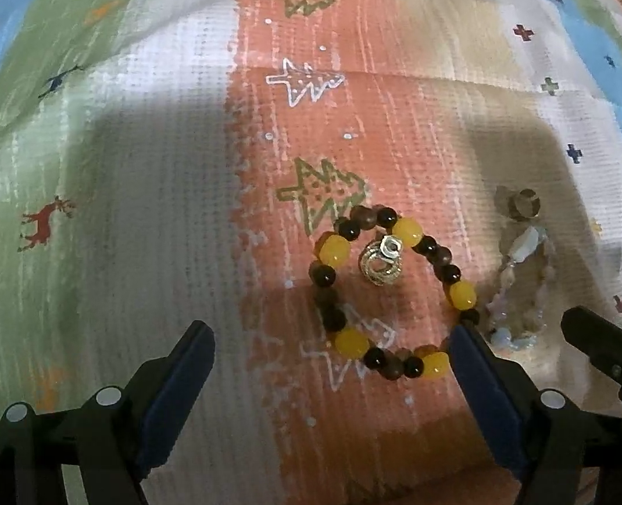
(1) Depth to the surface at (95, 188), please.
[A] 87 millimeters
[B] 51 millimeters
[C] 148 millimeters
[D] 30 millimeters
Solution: [C] 148 millimeters
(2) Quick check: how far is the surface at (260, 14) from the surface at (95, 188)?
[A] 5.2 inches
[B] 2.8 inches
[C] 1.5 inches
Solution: [A] 5.2 inches
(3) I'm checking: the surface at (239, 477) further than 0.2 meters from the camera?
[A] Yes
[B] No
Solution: [B] No
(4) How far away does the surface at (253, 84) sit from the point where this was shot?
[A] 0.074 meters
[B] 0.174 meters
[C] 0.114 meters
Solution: [B] 0.174 meters
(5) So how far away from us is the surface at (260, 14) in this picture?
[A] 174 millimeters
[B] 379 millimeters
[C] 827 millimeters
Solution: [A] 174 millimeters
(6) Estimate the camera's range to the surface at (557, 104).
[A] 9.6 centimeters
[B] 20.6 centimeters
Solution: [B] 20.6 centimeters
